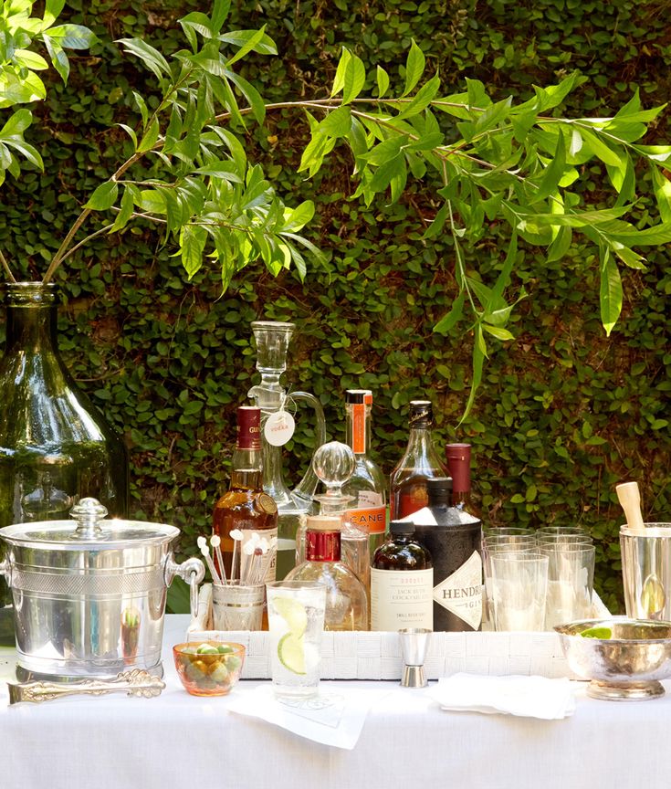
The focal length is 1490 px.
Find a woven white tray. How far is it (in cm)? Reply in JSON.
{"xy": [389, 650], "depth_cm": 185.5}
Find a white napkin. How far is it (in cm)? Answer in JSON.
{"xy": [311, 713], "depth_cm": 173.7}
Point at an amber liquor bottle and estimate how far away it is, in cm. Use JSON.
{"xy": [246, 497], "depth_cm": 193.9}
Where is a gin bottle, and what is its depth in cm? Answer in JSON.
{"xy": [452, 559], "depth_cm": 189.5}
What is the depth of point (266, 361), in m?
2.164
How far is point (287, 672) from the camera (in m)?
1.779
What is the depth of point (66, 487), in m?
1.998
